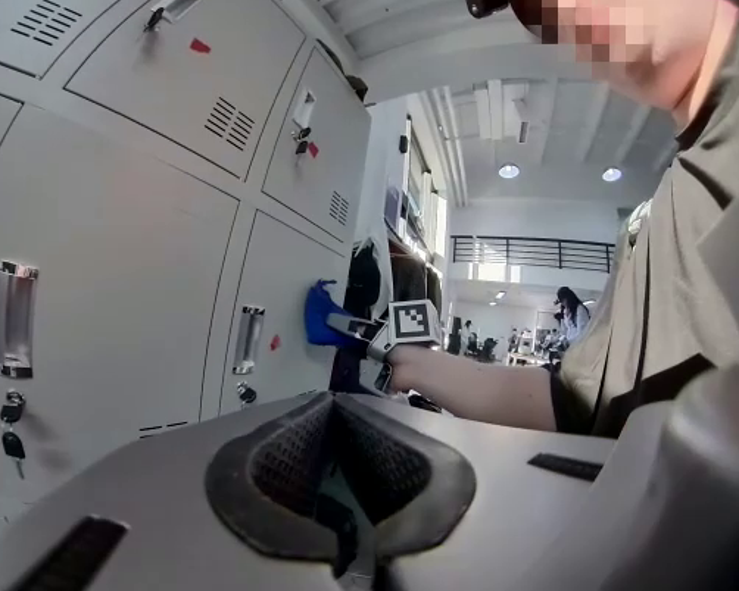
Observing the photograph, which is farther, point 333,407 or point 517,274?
point 517,274

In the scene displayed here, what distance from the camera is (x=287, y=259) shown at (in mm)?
363

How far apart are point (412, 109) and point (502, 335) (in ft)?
15.970

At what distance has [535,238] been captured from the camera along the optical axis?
4570 mm

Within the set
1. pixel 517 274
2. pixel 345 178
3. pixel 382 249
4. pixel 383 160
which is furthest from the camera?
pixel 517 274

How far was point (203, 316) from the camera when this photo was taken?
0.773 ft

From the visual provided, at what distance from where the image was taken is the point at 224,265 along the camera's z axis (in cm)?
25.6

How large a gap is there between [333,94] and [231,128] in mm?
334

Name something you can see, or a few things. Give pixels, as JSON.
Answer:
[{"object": "metal handle", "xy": [13, 319]}]

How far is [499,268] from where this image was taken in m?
4.755

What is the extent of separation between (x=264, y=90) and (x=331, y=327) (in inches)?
17.15

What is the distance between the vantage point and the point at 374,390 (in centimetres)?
35.0

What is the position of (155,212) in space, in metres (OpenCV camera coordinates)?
(-0.230, -0.092, 0.165)

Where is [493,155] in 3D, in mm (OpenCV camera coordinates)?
(2895, -3082, 4278)

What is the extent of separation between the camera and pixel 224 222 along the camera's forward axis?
0.814 ft

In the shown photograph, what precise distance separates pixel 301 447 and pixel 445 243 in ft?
16.273

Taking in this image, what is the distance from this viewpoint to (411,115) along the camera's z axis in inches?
126.11

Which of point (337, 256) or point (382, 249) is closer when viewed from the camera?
point (337, 256)
